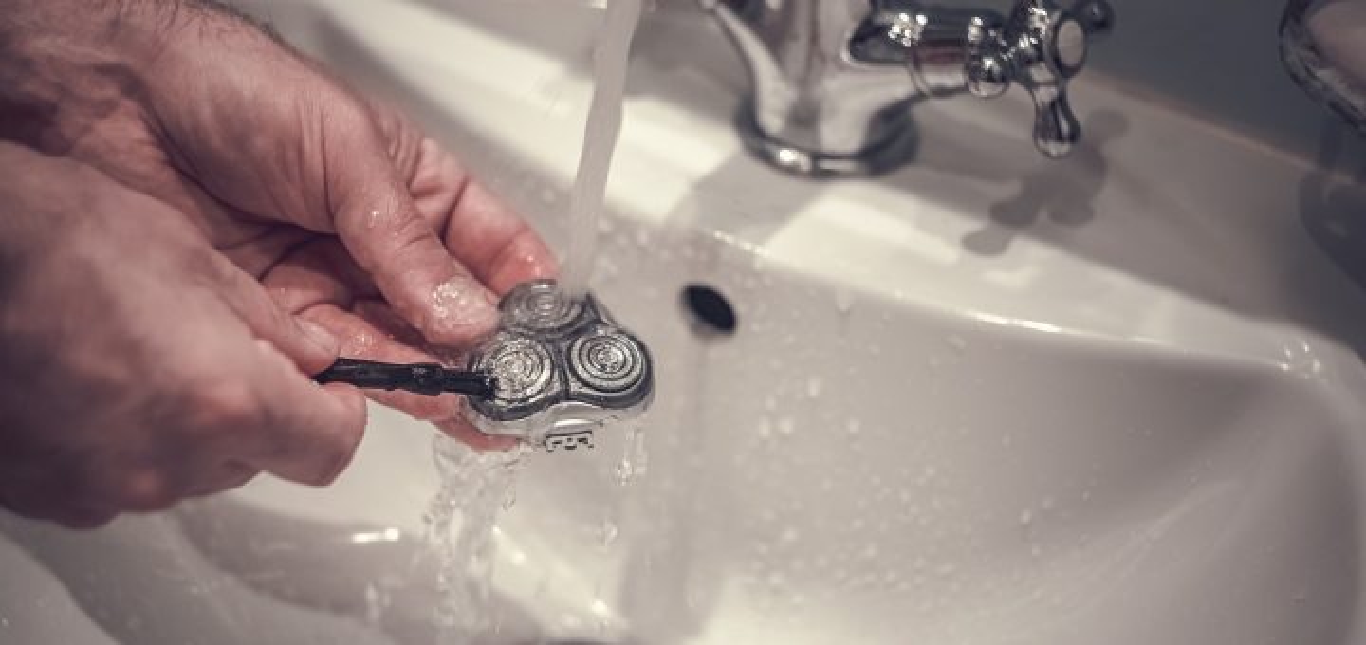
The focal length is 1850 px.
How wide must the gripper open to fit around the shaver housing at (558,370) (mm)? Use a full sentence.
Measured across, the shaver housing at (558,370) comes to 53 millimetres.
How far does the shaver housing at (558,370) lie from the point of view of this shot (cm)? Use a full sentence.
The shaver housing at (558,370) lies at roughly 54.2 centimetres from the camera.
